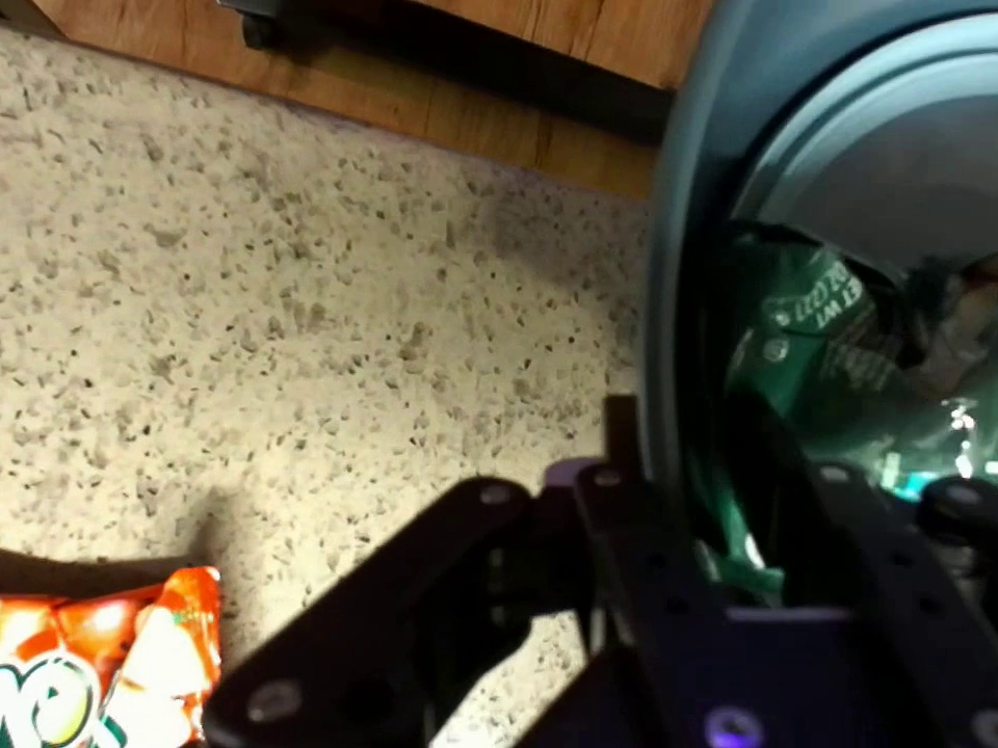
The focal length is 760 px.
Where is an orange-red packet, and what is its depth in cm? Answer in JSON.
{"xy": [58, 666], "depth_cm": 20.4}
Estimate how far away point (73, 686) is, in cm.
20.3
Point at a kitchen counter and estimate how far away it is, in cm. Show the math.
Pixel: (297, 313)
Endpoints: (156, 555), (282, 105)
Span in the image = √((282 - 156)² + (555 - 105)²) = 467 px
Actual span ≈ 14.2 cm
Distance = focal length × actual span / span in the image = 760 × 14.2 / 467 = 23.1 cm
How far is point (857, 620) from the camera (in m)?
0.10
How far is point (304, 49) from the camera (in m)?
1.06
